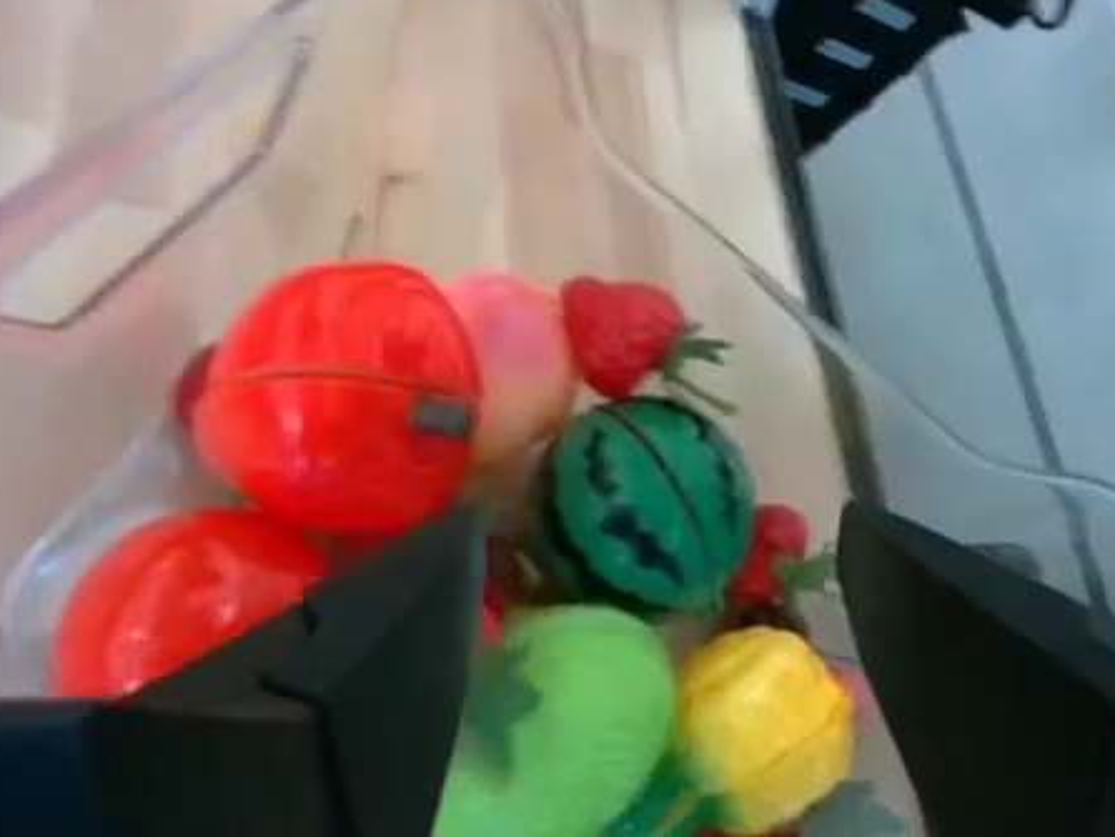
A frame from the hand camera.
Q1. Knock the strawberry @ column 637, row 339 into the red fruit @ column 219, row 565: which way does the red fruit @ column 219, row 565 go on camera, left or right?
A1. Left

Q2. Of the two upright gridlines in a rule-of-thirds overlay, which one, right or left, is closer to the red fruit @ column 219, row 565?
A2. Left

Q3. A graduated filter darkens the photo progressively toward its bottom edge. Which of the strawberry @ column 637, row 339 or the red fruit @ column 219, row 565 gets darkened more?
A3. The red fruit

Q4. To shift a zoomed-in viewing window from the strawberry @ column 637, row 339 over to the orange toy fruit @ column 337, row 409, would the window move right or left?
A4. Left

